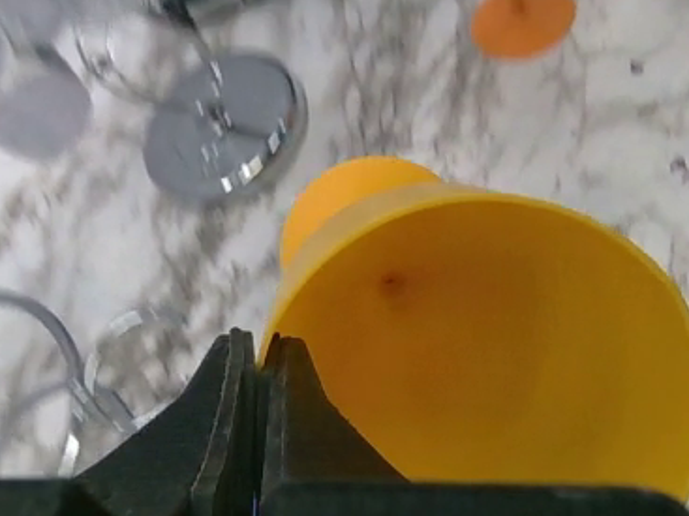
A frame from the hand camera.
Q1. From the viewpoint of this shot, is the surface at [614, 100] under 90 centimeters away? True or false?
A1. True.

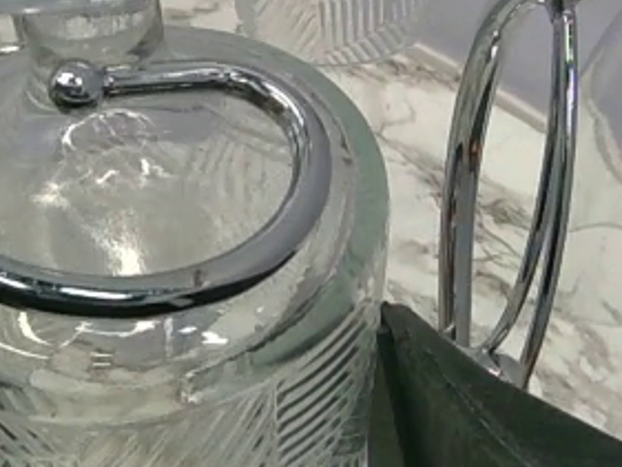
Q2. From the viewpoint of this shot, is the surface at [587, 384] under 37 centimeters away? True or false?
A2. False.

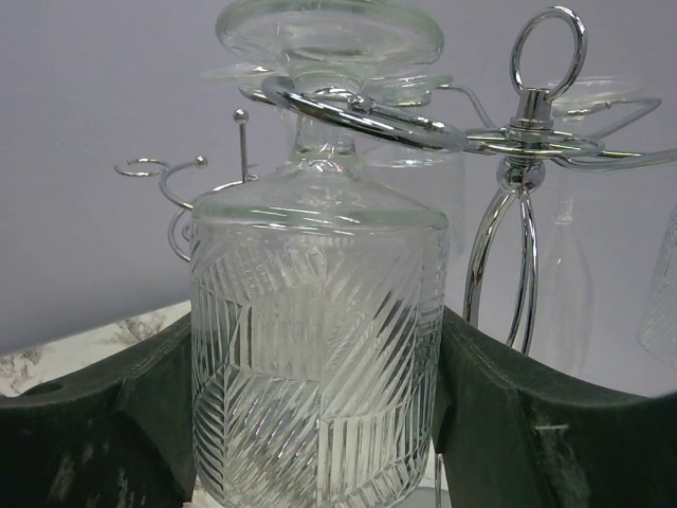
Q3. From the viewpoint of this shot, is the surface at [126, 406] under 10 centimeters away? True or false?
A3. True.

